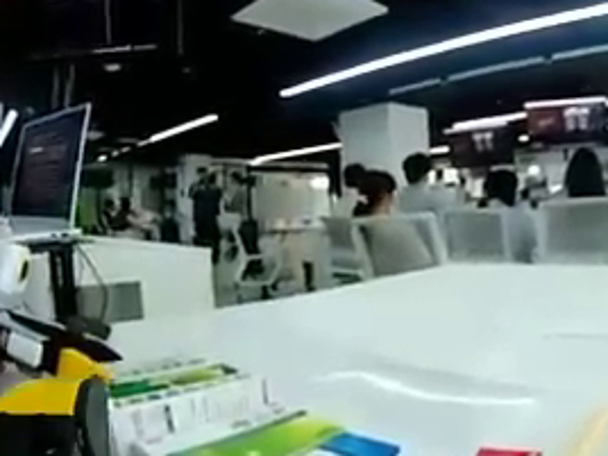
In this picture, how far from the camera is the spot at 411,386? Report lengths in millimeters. roughly 444 millimeters
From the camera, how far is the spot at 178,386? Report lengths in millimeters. roughly 330 millimeters
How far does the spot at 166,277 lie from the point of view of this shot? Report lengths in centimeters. roughly 229.6 centimeters
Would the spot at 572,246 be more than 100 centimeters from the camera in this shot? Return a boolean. true
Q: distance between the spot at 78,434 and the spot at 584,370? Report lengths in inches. roughly 18.2 inches
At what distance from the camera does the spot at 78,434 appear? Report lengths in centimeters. roughly 8.5 centimeters
